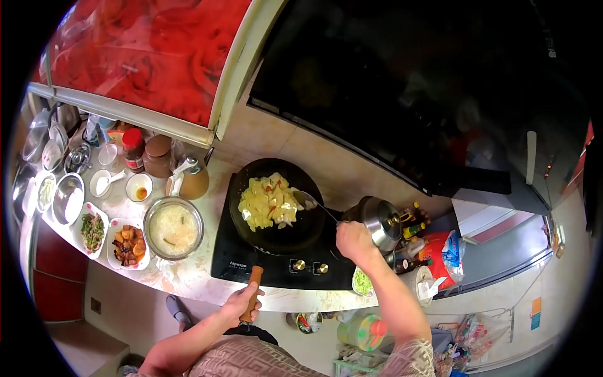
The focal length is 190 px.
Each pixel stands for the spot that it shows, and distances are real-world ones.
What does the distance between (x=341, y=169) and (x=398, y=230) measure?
1.132ft

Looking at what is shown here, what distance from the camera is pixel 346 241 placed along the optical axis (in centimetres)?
40.3

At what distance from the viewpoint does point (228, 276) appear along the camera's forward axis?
54.7 cm

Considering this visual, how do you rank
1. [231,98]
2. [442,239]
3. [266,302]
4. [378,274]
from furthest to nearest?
[442,239]
[266,302]
[378,274]
[231,98]

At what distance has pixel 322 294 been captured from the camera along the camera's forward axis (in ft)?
2.233

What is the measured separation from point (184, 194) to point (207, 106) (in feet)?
1.745

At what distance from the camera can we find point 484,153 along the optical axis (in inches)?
26.40

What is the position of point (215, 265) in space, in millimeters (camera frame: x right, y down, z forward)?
(-293, 253, 547)

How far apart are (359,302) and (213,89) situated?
0.899 meters

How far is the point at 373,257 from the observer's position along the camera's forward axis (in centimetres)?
36.2

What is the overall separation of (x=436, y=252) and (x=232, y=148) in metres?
1.029

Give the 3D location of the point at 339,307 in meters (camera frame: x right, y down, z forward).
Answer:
(0.140, 0.492, 0.679)

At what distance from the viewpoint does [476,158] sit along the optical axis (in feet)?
2.088

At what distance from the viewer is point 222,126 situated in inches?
8.21

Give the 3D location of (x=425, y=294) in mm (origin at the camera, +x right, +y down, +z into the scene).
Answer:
(516, 457, 616)

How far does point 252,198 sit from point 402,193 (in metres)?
0.764

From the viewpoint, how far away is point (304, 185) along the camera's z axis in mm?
691

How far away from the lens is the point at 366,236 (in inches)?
15.99

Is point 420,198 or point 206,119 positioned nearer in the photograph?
point 206,119

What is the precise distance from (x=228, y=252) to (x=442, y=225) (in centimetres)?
109.1

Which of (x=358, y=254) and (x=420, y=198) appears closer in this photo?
(x=358, y=254)

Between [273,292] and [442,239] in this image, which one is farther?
[442,239]

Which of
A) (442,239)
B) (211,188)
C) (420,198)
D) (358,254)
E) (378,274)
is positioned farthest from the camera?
(420,198)
